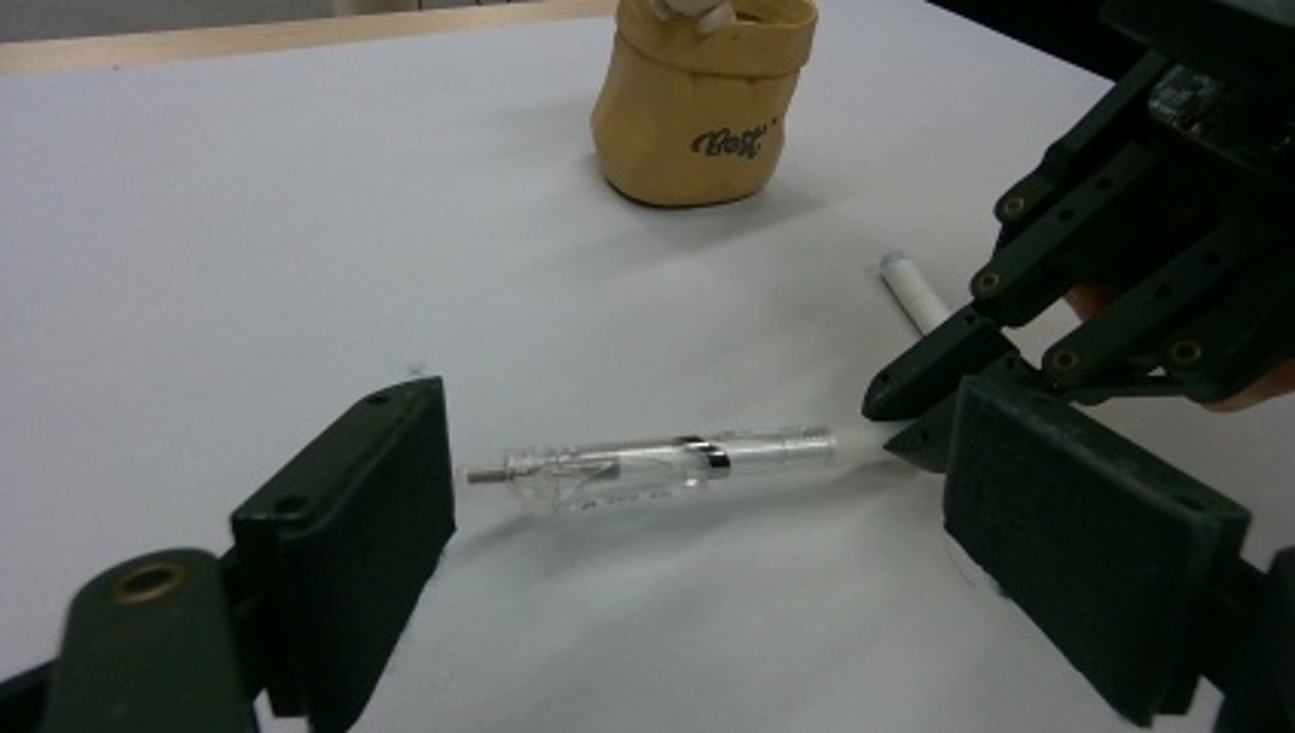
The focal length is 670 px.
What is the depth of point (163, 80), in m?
0.306
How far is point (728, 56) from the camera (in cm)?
24.0
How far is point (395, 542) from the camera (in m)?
0.079
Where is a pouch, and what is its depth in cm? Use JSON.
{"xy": [704, 96], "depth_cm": 24.9}
